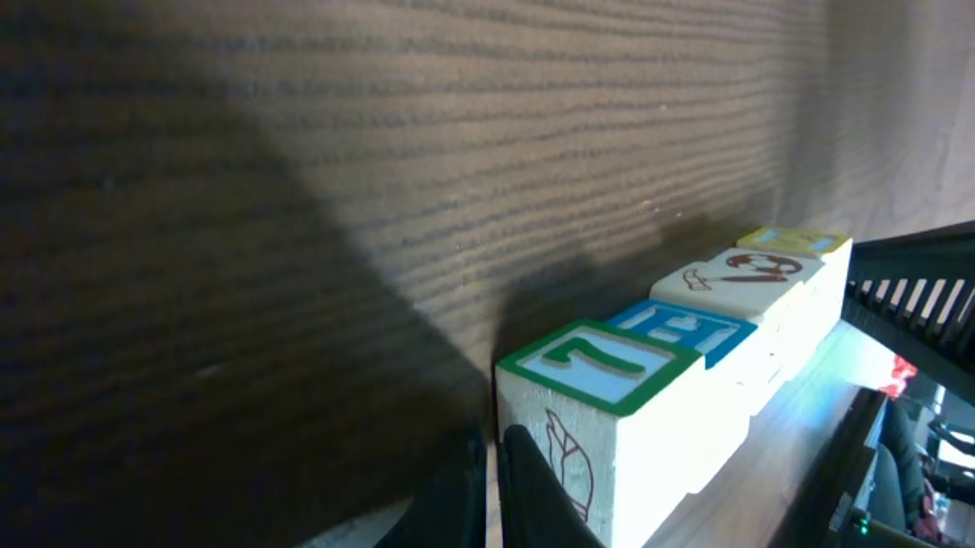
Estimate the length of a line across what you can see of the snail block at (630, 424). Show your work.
Physical span ≈ 4.5 cm
Edge pixels: (550, 335), (688, 489)
Apparent span = √((688 − 550)² + (489 − 335)²) = 207 px
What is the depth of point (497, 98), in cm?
8.6
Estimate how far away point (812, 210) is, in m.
0.24
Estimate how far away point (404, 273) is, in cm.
8.0
